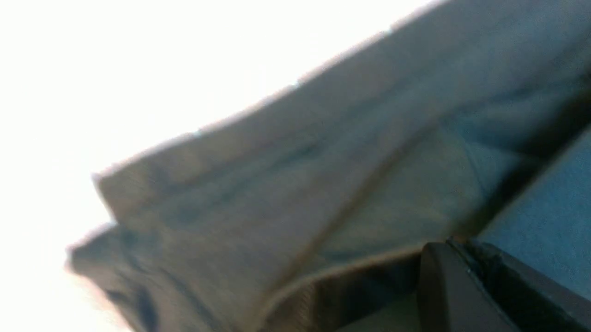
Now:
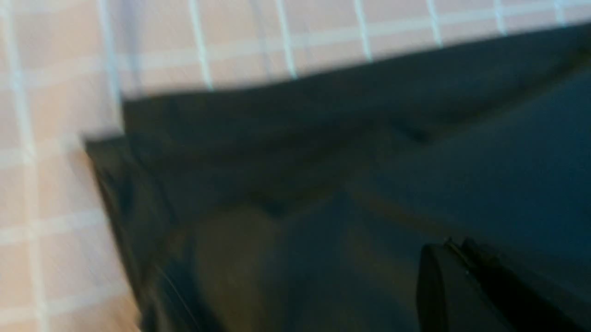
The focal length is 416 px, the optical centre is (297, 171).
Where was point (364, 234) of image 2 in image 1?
hidden
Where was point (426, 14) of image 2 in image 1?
out of view
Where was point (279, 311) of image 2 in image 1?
out of view
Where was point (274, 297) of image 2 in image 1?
out of view
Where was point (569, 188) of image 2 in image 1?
out of view
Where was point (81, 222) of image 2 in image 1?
out of view
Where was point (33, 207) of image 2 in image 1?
out of view
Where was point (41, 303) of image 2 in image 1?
out of view
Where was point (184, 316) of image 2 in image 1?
out of view
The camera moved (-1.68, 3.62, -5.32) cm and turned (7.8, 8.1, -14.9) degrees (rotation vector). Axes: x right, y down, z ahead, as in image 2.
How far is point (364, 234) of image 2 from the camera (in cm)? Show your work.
Match in image 1: hidden, so can't triangulate
Depth ≈ 22.8 cm
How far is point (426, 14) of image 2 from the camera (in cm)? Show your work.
Match in image 1: out of view, so can't triangulate
Depth ≈ 24.8 cm
